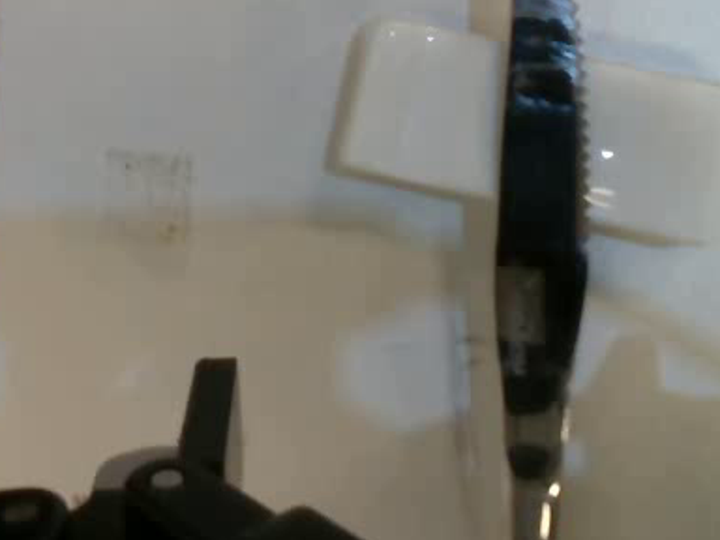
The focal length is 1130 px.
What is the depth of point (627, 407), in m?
0.238
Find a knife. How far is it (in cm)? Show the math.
Position in the image: (540, 229)
Opposite edges: (497, 221), (585, 221)
Size in pixels = 585 - 497 = 88 px
Real size ≈ 1.7 cm
Depth = focal length · real size / size in pixels = 1130 · 1.7 / 88 = 21.8 cm
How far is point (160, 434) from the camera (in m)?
0.252
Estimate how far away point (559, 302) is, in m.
0.222
